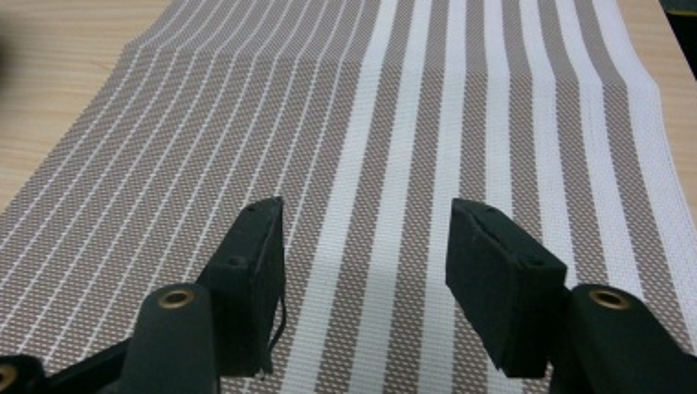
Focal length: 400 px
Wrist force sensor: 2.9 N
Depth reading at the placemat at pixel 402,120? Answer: Approximately 20.8 cm.
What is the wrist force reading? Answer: 2.9 N
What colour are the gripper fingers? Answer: Black
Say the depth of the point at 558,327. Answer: Approximately 7.2 cm.
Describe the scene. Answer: A striped woven mat in grey-brown and white lies on a light wood-look surface. Two black gripper fingers reach in from the bottom of the view, with nothing held between them. The stripes are thin on the left side of the mat and wide on the right.
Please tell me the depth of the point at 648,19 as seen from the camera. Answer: Approximately 25.6 cm.
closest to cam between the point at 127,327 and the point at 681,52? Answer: The point at 127,327.
